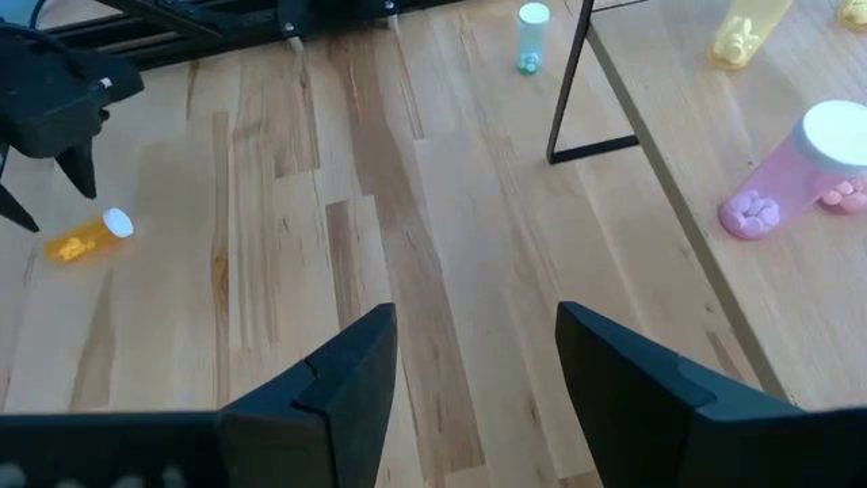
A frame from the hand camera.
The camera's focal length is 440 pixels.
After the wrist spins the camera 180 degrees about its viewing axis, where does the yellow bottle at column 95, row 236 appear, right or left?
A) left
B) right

B

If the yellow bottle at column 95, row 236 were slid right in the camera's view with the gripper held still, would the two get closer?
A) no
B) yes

B

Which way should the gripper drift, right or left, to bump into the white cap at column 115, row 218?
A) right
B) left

B

